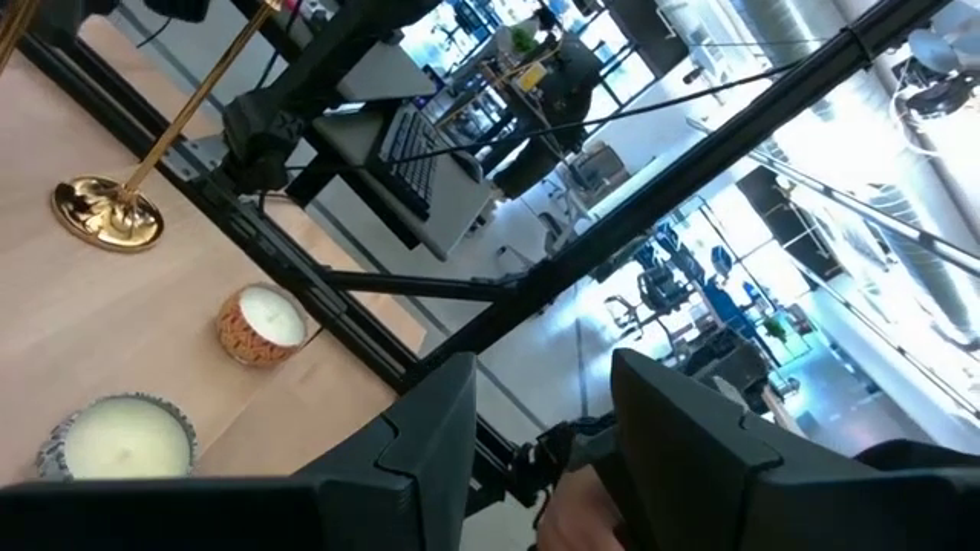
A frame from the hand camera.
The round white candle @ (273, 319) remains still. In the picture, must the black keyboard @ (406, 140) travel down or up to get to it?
Down

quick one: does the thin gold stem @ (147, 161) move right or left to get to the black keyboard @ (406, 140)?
Right

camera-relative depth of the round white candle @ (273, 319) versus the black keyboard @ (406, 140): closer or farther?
Closer

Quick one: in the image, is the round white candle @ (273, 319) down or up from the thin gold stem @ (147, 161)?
Down

